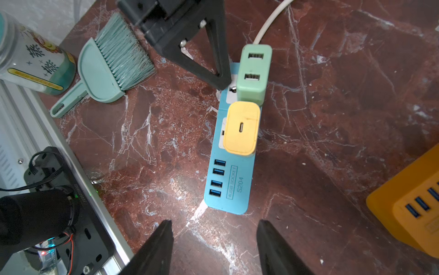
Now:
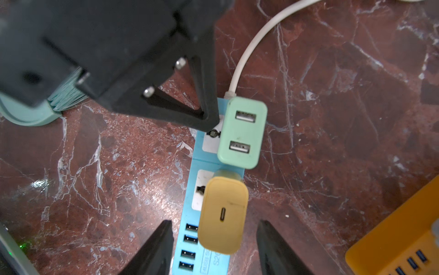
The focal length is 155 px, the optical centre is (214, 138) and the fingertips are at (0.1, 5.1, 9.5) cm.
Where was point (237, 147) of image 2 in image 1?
[250, 77]
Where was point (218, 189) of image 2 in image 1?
[237, 110]
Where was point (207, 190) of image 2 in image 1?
[229, 111]
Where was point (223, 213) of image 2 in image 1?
[242, 126]
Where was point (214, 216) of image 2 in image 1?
[234, 128]
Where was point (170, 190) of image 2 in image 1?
[201, 144]
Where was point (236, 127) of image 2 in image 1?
[249, 63]
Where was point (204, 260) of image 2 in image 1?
[229, 188]
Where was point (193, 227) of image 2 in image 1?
[220, 163]
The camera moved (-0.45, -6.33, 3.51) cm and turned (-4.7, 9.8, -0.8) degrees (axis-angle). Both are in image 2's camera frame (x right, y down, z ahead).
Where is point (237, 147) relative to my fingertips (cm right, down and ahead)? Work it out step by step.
In image 1: (250, 77)
Lens distortion: small, but non-square pixels can throw off triangulation
Estimated depth ≈ 9.5 cm
Right of the camera = (x − centre x) × depth ÷ focal length = (237 − 214) × 9.5 ÷ 155 = 1.4 cm
Down from the camera = (y − centre y) × depth ÷ focal length = (147 − 138) × 9.5 ÷ 155 = 0.6 cm
Offset = (right, down, depth) − fingertips = (1.4, 0.6, 9.5) − (0.1, 5.1, 9.5) = (1.3, -4.5, 0.0) cm
Would closing now pinch that exact spot? no
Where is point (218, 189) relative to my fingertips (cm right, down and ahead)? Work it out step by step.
In image 1: (237, 110)
Lens distortion: small
With the camera's turn undone = (237, 110) rotated by (4.7, -9.8, 0.8) degrees = (211, 97)
Disparity in y = 97 − 189 = -92 px
Pixels from centre = 97 − 138 = -41 px
Depth = (focal length × move down − pixels from centre × move ahead) ÷ disparity = (155 × (-6.33) − (-41) × 3.51) ÷ (-92) = (-981.15 − (-143.91)) ÷ (-92) = -837.24 ÷ (-92) = 9.1 cm
Right of the camera ≈ 0.3 cm
Down from the camera ≈ 2.8 cm
Offset = (right, down, depth) − fingertips = (0.3, 2.8, 9.1) − (0.1, 5.1, 9.5) = (0.2, -2.3, -0.4) cm
Would closing now pinch that exact spot? no
